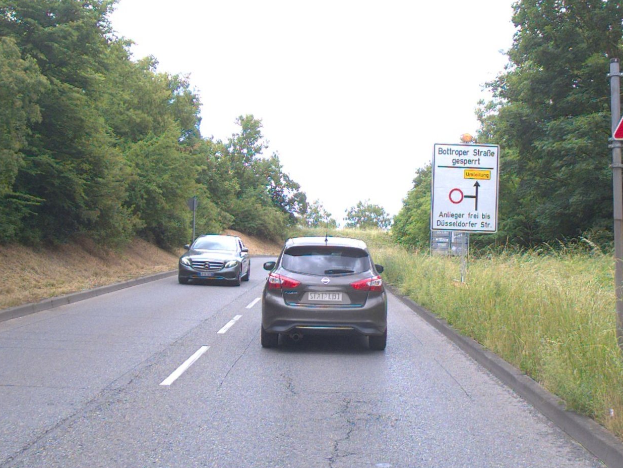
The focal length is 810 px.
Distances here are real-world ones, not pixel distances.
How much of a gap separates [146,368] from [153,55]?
27.4 m

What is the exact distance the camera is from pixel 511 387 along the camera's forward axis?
8.55 metres

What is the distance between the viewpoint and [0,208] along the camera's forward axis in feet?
65.8

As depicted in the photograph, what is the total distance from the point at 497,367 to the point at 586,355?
8.61 feet

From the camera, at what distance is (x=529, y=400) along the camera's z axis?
7.85 metres

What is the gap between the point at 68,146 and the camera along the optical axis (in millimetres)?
24461

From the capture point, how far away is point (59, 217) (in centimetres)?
2626

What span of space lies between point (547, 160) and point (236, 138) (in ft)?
172

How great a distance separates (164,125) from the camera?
112ft

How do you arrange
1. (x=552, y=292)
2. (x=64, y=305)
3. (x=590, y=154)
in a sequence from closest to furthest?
(x=552, y=292), (x=64, y=305), (x=590, y=154)

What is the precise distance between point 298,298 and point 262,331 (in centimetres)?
273

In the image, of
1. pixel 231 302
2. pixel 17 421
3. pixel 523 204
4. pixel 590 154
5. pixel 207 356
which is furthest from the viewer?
pixel 523 204

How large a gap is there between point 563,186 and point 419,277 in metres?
10.6

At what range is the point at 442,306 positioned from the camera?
15407 mm

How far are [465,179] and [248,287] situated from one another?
8.23 metres

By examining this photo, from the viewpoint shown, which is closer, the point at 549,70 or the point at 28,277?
the point at 28,277

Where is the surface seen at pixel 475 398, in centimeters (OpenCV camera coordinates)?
(163, 156, 805)

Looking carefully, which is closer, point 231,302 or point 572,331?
point 572,331

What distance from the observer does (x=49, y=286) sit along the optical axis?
20.1 metres

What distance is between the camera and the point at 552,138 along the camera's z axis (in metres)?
27.5

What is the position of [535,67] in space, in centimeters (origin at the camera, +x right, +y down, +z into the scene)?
(815, -577, 2935)

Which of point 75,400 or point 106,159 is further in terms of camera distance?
point 106,159

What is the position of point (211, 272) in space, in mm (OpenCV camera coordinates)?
(-3022, 1120, 24720)
